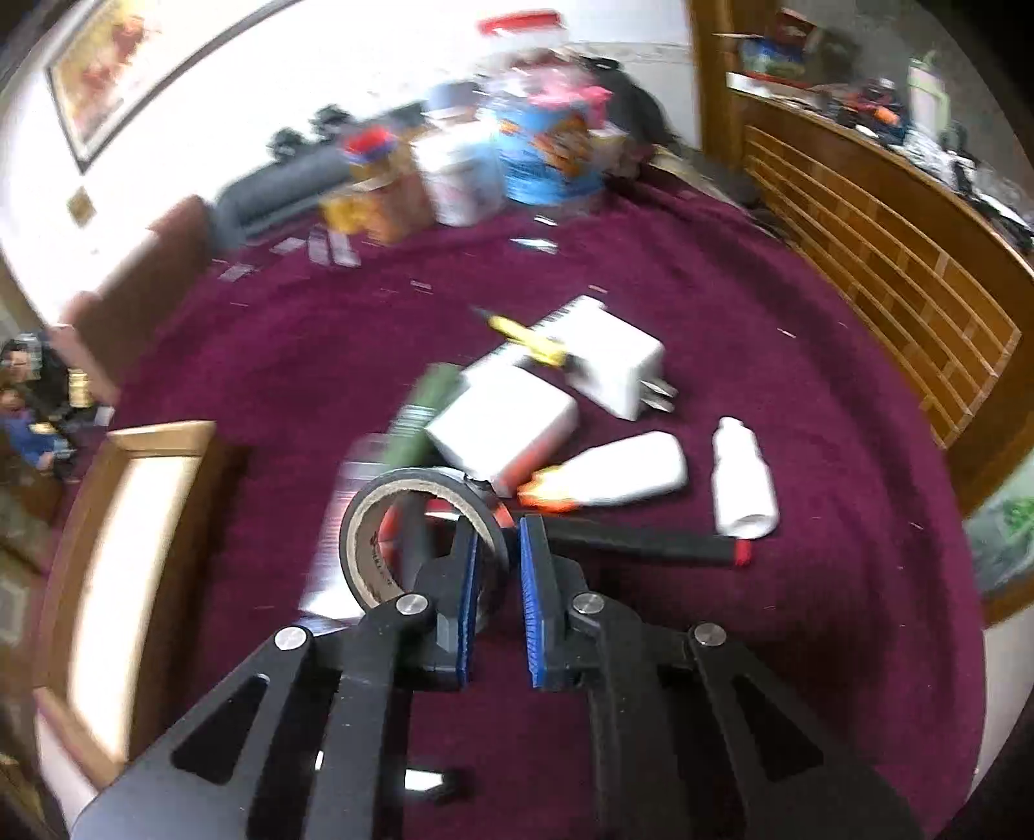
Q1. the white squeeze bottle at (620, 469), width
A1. Roughly 2.8 cm.

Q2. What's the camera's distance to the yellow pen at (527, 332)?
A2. I'd say 24.0 cm.

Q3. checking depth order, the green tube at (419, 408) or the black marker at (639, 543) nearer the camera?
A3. The closer one is the black marker.

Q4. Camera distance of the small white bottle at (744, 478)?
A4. About 15.1 cm from the camera.

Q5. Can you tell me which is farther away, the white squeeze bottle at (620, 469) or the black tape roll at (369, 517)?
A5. I think the white squeeze bottle.

